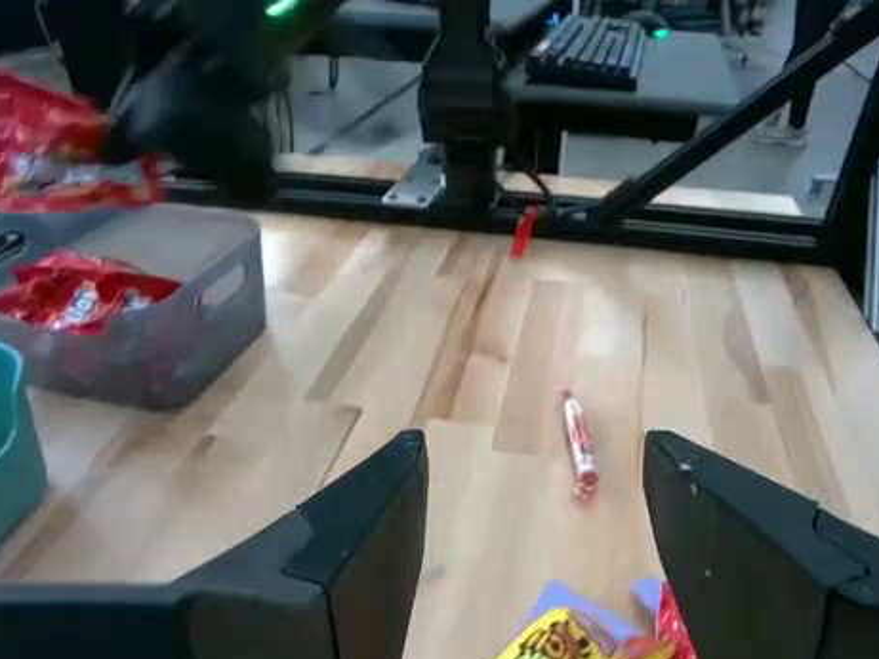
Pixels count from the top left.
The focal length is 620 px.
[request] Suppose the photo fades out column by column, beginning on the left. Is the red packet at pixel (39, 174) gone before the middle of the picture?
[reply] yes
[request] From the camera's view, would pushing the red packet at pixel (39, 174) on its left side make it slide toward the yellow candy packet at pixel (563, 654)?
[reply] yes
